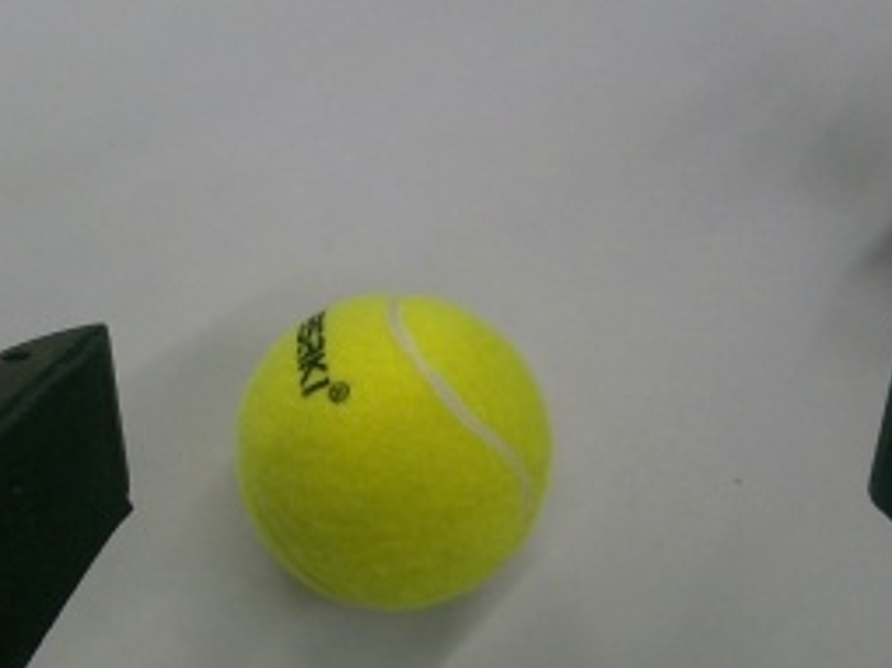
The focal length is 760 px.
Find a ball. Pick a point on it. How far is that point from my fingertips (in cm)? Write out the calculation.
Where the fingertips would meet: at (484, 353), depth: about 11.2 cm
Ball: at (393, 449), depth: about 13.3 cm
Ahead = object depth - fingertip depth = 13.3 - 11.2 = 2.1 cm
Right of the fingertips: about -1.4 cm
Down from the fingertips: about 1.7 cm
Distance = sqrt(ahead^2 + right^2 + down^2) = sqrt(2.1^2 + (-1.4)^2 + 1.7^2) = 3.0 cm
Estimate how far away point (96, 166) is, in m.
0.217
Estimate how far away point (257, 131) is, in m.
0.239
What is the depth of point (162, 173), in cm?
22.2
